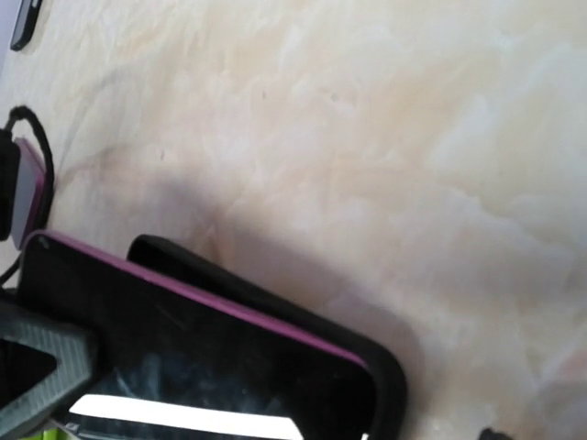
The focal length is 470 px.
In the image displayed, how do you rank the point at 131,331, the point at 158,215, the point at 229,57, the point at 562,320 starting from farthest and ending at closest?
the point at 158,215 → the point at 229,57 → the point at 131,331 → the point at 562,320

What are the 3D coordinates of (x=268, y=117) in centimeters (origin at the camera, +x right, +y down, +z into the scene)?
(-0.8, -3.9, 17.3)

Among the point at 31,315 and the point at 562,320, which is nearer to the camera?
the point at 562,320

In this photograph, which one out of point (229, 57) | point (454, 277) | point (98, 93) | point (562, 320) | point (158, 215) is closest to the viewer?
point (562, 320)

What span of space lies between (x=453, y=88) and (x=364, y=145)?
0.032 metres

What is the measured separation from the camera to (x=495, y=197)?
0.361 ft

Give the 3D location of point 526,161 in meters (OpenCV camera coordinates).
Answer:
(0.058, -0.014, 0.106)

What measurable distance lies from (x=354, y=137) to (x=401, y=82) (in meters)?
0.022

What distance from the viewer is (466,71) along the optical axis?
4.71 inches

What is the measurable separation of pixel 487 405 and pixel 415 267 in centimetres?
4.0

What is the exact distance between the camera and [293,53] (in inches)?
6.64

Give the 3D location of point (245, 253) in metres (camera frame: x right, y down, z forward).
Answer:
(-0.016, 0.012, 0.172)

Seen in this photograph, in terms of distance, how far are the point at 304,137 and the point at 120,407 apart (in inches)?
4.36

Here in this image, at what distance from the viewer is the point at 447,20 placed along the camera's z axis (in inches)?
4.93

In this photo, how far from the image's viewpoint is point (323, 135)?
15.3 cm

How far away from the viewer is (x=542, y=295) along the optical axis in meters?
0.099

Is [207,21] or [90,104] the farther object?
[90,104]

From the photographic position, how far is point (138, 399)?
0.142 meters

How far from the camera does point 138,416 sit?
5.59 inches

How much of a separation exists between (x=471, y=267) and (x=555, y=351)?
0.094 ft

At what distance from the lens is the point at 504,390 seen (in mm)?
101

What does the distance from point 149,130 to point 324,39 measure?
119 millimetres

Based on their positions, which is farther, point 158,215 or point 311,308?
point 158,215
